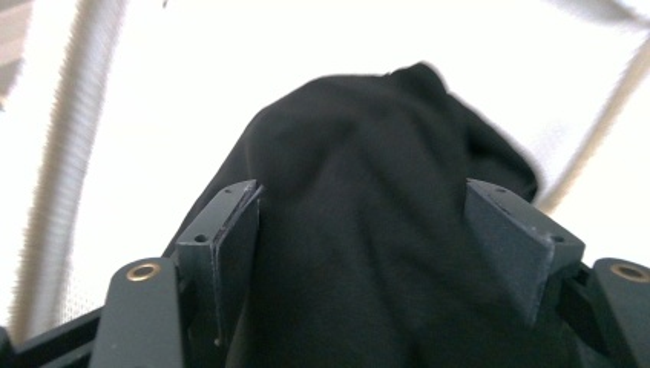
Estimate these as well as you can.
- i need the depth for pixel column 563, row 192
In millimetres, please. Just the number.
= 166
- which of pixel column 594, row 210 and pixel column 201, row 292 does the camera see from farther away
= pixel column 594, row 210
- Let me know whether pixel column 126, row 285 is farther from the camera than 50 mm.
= Yep
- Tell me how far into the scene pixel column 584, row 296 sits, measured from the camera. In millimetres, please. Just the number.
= 68
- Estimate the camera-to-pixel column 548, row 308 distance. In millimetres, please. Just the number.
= 77
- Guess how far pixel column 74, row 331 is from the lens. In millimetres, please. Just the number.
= 64
